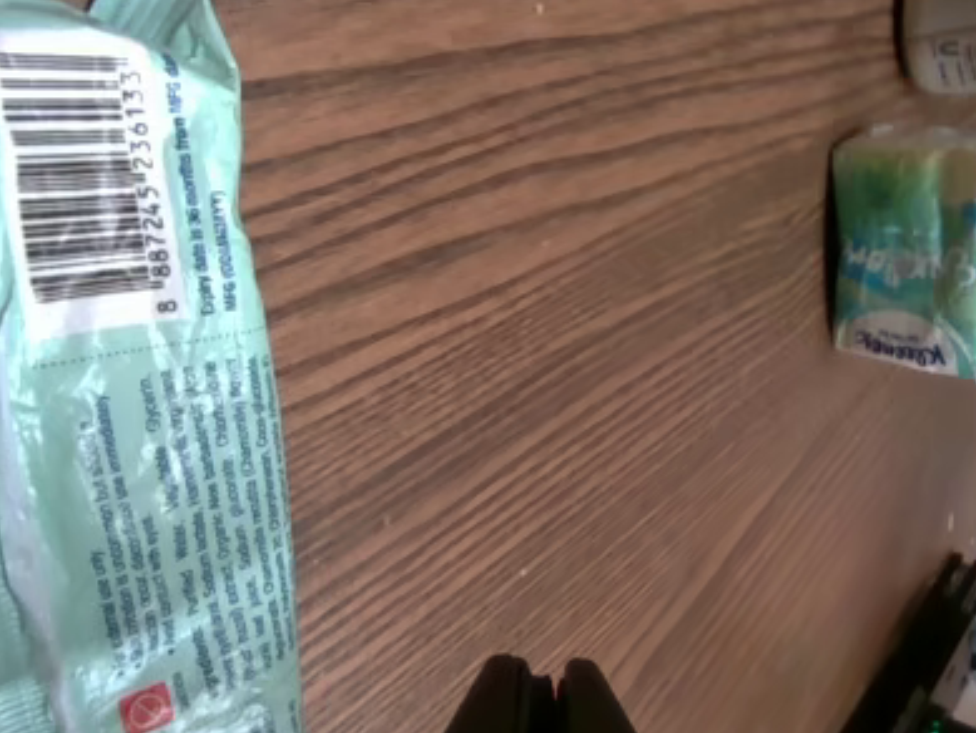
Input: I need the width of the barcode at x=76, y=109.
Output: 1.5 cm
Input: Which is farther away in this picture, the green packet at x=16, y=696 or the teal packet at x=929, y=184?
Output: the teal packet
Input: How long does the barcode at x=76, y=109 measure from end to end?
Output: 2.7 cm
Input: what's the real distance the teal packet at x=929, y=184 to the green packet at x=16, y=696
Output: 24.6 cm
